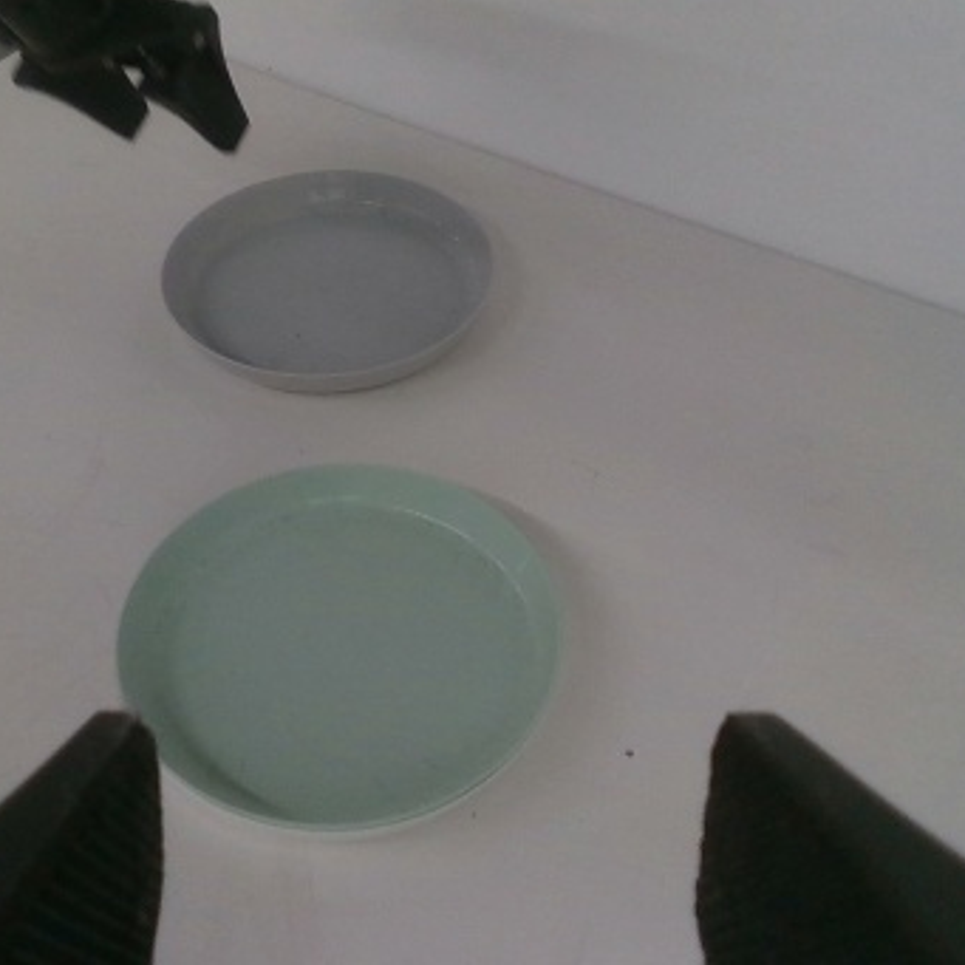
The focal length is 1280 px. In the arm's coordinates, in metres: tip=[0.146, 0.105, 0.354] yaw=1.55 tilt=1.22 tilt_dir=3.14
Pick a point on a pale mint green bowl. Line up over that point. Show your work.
Pale mint green bowl: at (343, 640)
Where the gripper would land: below the picture
Gap right in the picture ≈ -0.035 m
Gap up in the picture ≈ 0.295 m
Picture right, in the arm's axes = (cos(yaw), sin(yaw)) = (cos(1.55), sin(1.55)) = (0.021, 1.000)
Picture up, in the arm's axes = (-sin(yaw), cos(yaw)) = (-1.000, 0.021)
Move = gap right * picture right + gap up * picture up = -0.035 * (0.021, 1.000) + 0.295 * (-1.000, 0.021) = (-0.296, -0.029) m
Goal = tip + move = (0.146, 0.105) + (-0.296, -0.029) = (-0.150, 0.076) m
Length of the move = sqrt((-0.296)^2 + (-0.029)^2) = 0.297 m
Lined up before moving (within 0.02 m)? 0.297 >= 0.02, so no
